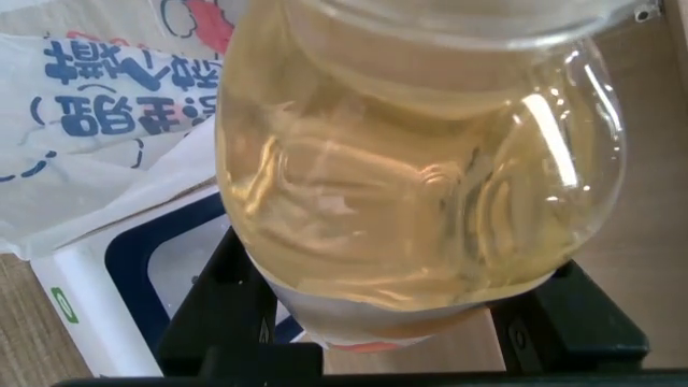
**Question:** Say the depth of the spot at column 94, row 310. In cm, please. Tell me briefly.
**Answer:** Somewhere near 14.6 centimetres.

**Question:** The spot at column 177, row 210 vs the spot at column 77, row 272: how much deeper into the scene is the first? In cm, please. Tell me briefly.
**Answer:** It's 2.3 centimetres deeper.

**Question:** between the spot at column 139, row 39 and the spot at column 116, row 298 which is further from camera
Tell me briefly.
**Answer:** The spot at column 139, row 39, it's more distant.

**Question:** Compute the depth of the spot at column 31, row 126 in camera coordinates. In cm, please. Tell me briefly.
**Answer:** Roughly 17.2 centimetres.

